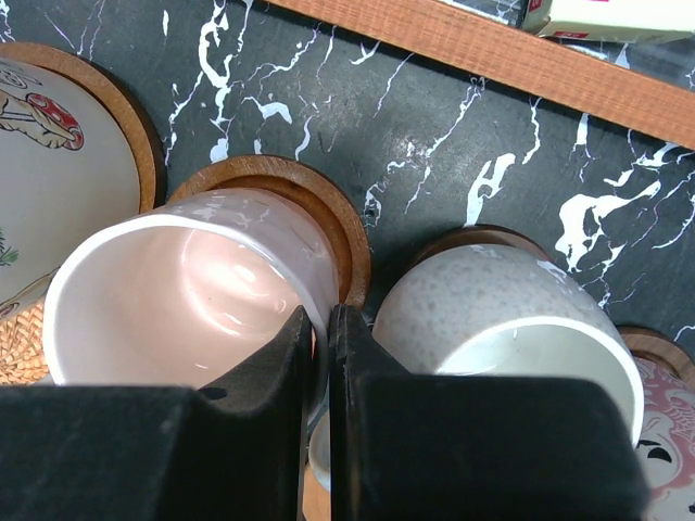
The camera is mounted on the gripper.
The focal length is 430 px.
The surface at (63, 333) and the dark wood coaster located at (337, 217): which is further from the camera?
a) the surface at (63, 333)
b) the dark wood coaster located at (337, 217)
b
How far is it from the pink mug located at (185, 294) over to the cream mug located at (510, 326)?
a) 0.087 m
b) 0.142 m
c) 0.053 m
b
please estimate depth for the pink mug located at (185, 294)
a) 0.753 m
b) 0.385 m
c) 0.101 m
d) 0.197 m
d
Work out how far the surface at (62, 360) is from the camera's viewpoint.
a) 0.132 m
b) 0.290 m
a
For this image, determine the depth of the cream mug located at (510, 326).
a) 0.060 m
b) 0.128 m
b
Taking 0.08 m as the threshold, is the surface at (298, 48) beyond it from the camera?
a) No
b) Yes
b
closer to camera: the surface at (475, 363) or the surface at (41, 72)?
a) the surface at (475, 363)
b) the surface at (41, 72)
b
